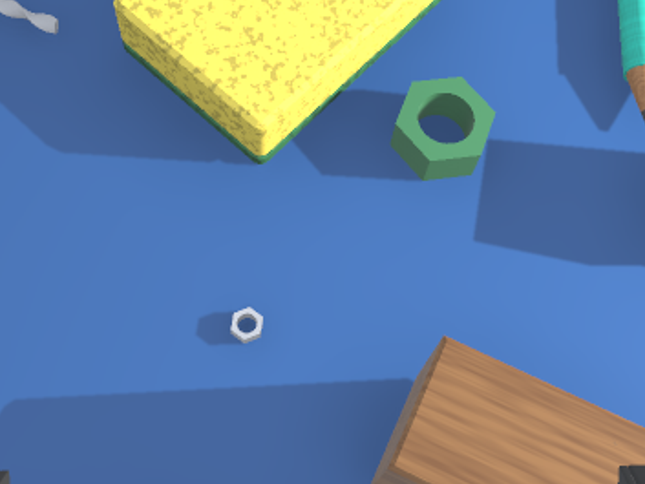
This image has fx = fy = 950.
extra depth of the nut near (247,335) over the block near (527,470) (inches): 2.3
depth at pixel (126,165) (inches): 13.3
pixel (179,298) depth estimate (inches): 12.7
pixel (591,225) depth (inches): 13.4
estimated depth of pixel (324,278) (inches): 12.9
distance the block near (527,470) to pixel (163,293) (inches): 5.3
